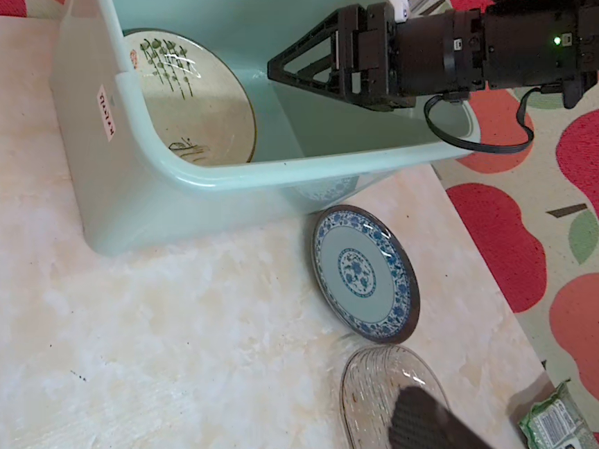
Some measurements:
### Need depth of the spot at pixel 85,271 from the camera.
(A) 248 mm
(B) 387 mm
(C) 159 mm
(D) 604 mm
B

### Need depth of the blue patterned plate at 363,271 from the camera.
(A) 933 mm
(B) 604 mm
B

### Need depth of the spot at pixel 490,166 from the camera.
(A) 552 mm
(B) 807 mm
B

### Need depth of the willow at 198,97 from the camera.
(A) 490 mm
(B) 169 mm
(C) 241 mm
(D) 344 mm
A

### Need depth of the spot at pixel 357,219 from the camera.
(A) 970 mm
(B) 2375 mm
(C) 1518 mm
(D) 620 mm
D

